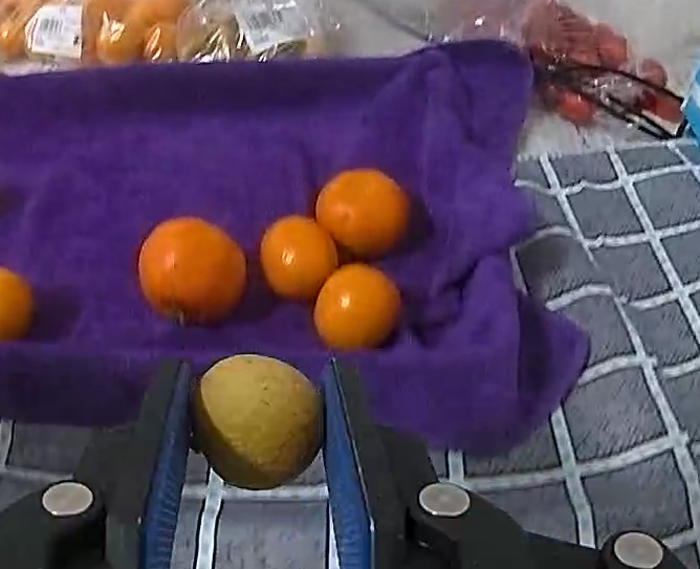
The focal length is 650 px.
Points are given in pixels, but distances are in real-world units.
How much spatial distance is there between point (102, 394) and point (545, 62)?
12.67 inches

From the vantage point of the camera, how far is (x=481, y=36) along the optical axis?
374 mm

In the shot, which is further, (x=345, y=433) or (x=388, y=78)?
(x=388, y=78)

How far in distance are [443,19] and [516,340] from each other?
0.235m

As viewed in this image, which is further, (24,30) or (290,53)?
(24,30)

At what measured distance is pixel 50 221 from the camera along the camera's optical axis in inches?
11.78

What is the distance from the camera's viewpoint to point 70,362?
206 mm

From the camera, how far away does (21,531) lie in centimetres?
6.7

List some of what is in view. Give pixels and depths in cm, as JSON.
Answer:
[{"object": "yellow-brown fruit", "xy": [255, 419], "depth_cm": 10.6}, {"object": "purple towel", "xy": [202, 131], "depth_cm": 35.2}]

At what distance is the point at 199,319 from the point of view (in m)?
0.249

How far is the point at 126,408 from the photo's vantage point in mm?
217

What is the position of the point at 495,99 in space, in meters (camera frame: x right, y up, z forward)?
(0.086, 0.105, 0.357)

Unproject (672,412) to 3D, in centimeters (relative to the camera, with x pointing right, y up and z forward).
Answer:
(12.4, -5.1, 22.3)

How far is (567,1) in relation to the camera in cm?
39.8

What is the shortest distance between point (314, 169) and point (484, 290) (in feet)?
0.417

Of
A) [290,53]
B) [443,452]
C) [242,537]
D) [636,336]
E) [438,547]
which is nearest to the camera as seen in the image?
[438,547]

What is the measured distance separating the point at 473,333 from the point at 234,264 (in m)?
0.094

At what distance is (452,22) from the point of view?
1.220ft
